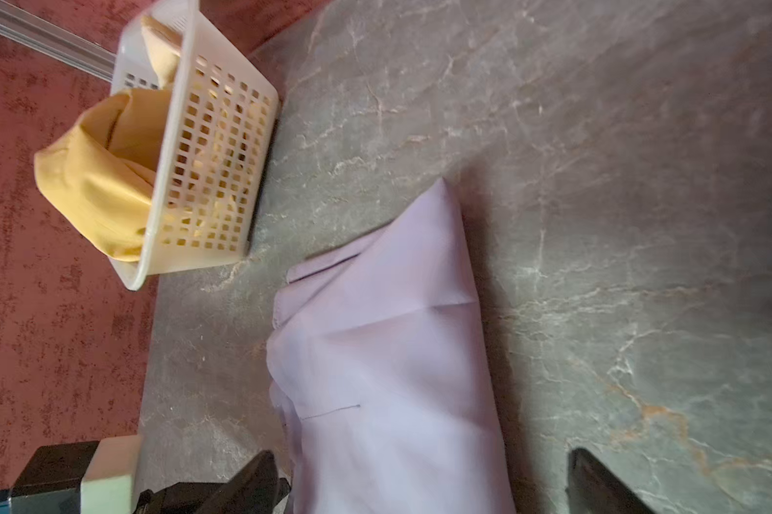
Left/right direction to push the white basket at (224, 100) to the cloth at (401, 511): right.
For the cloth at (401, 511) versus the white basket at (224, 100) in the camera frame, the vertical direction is down.
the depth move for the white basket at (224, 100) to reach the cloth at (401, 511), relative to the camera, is closer
